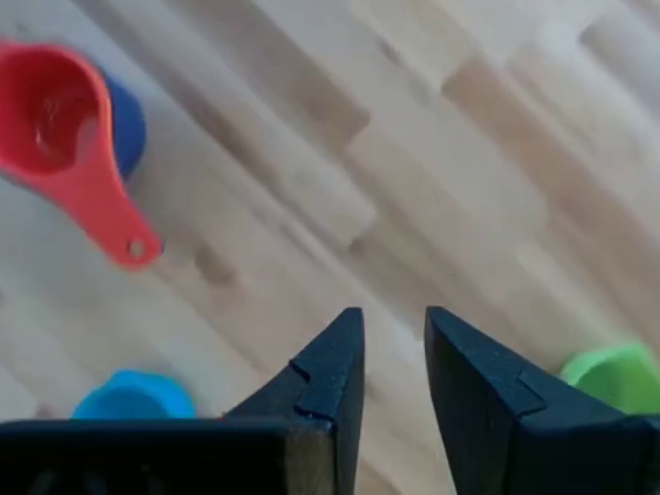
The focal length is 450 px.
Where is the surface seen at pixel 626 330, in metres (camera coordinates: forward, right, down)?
(0.299, 0.209, 0.059)

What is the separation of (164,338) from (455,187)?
0.231m

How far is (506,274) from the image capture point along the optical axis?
0.996 ft

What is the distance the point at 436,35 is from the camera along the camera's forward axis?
0.993 feet

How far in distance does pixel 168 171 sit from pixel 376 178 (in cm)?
14.5

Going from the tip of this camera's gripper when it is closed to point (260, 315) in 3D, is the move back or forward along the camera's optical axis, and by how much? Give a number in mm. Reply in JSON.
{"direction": "forward", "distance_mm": 208}

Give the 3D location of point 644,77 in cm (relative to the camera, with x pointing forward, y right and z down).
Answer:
(29.3, 21.8, -11.8)

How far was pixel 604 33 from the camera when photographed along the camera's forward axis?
29.5 cm

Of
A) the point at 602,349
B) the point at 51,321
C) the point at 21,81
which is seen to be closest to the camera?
the point at 21,81

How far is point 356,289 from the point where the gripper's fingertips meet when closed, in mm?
203

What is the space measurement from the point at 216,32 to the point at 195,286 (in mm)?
178

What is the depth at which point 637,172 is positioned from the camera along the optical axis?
295 millimetres

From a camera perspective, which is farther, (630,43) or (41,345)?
(41,345)

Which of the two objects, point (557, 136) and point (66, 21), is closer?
point (557, 136)

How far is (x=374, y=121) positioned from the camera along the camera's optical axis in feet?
1.008

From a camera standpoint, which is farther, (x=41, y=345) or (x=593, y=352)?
(x=41, y=345)

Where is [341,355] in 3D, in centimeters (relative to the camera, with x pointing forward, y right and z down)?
(7.6, 0.2, 1.9)

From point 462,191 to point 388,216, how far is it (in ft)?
0.178

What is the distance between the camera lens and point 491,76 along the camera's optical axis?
30.1cm

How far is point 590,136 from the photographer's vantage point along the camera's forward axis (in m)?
0.297

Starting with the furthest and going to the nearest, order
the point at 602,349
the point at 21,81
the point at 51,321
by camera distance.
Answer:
the point at 51,321, the point at 602,349, the point at 21,81

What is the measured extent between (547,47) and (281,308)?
25.9 cm

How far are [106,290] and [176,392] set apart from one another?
88 millimetres

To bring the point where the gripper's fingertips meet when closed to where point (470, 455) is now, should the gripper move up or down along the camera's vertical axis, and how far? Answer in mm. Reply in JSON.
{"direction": "down", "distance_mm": 17}

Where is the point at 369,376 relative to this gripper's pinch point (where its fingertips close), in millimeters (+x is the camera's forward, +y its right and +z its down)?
(204, 11, 72)

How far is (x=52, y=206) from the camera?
0.324 meters

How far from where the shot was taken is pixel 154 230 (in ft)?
1.048
